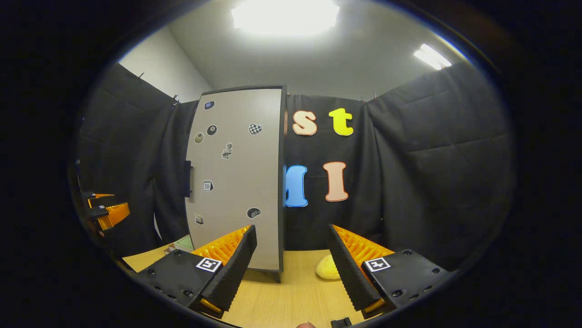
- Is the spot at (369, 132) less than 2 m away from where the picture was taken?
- yes
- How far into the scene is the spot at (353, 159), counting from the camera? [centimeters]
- about 101.5 cm
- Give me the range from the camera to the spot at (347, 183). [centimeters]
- about 98.3 cm
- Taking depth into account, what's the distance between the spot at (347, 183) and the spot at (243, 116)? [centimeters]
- about 82.7 cm
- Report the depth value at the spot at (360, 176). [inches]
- about 38.1 in
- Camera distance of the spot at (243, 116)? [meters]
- about 0.494 m
